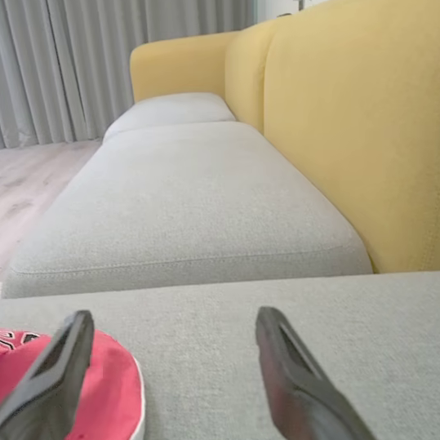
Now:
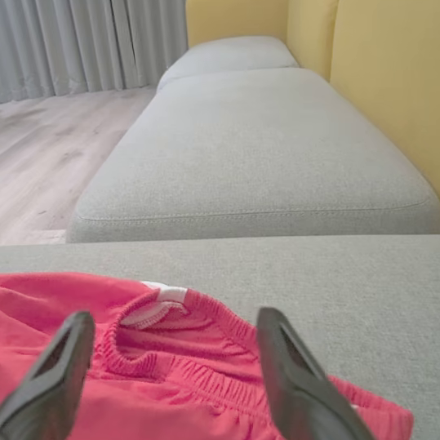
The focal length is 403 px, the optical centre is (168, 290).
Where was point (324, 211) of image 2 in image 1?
[255, 256]
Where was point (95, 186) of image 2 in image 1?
[31, 239]
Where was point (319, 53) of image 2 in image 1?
[253, 108]
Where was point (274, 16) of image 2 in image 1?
[212, 74]
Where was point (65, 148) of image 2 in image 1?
[14, 199]
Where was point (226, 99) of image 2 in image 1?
[165, 151]
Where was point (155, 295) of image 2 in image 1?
hidden
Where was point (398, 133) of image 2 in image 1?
[324, 179]
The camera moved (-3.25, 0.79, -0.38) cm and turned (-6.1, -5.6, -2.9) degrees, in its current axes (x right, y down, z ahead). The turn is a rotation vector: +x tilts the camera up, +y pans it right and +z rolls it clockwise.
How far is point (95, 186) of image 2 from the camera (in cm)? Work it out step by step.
Match in image 1: (31, 239)
Lens distortion: small
With the camera's turn undone = (31, 239) rotated by (6.1, 5.6, 2.9) degrees = (75, 191)
Disparity in x = 75 − 95 = -20 px
Pixels from centre = 75 − 168 = -93 px
Depth = (focal length × move right − pixels from centre × move ahead) ÷ disparity = (403 × (-3.25) − (-93) × (-0.38)) ÷ (-20) = (-1309.75 − 35.34) ÷ (-20) = -1345.09 ÷ (-20) = 67.3 cm
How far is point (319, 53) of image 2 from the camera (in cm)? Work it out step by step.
Match in image 1: (253, 108)
Lens distortion: small
With the camera's turn undone = (253, 108) rotated by (6.1, 5.6, 2.9) degrees = (313, 53)
Disparity in x = 313 − 319 = -6 px, too small to triangulate
Depth by eye ≈ 142.8 cm
